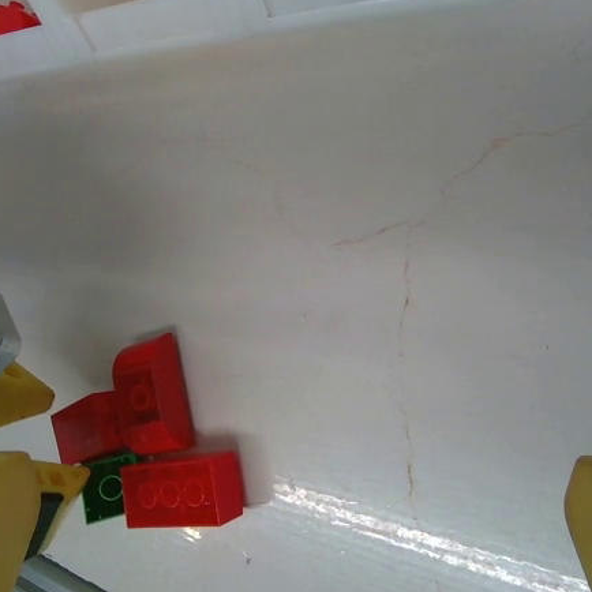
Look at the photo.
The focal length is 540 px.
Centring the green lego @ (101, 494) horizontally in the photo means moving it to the right.
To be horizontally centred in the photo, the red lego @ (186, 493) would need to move right.
